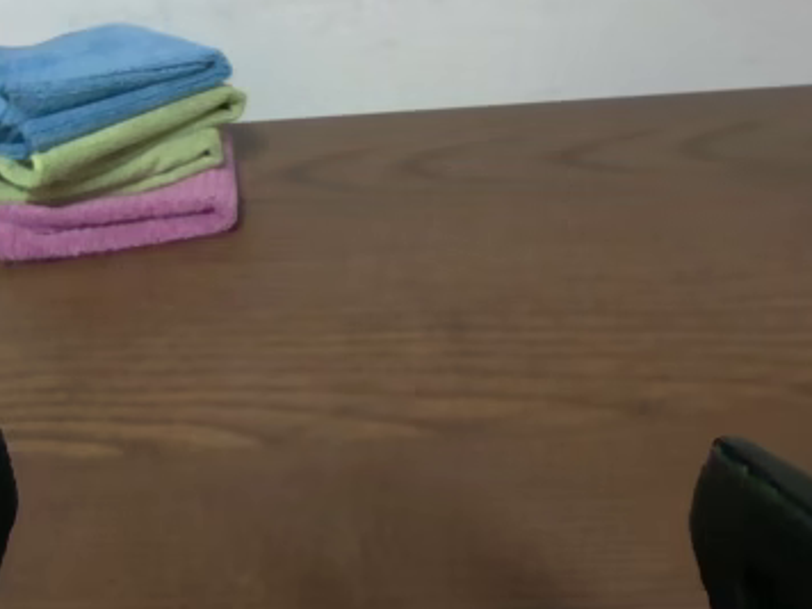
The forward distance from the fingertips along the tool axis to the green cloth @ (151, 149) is 38 cm.
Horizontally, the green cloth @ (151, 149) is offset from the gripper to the left.
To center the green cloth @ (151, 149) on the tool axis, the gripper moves 13 cm to the left and 11 cm down.
